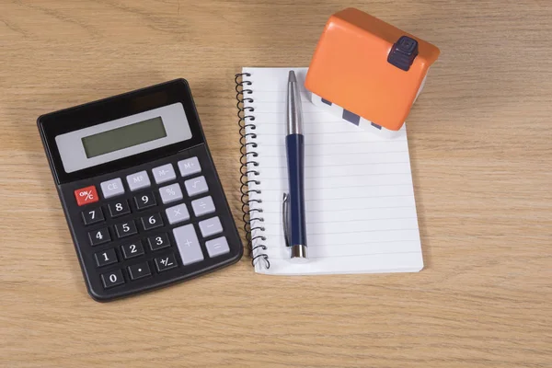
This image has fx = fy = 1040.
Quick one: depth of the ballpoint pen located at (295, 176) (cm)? about 74.6 cm
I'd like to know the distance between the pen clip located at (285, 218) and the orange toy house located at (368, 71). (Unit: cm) about 11.9 cm
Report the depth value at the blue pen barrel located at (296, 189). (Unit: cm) about 74.2 cm
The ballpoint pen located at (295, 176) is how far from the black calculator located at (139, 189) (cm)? about 11.1 cm
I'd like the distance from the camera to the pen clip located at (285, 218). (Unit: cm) about 74.1 cm
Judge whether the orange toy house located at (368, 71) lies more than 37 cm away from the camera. yes
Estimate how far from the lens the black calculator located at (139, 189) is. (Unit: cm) about 73.7 cm
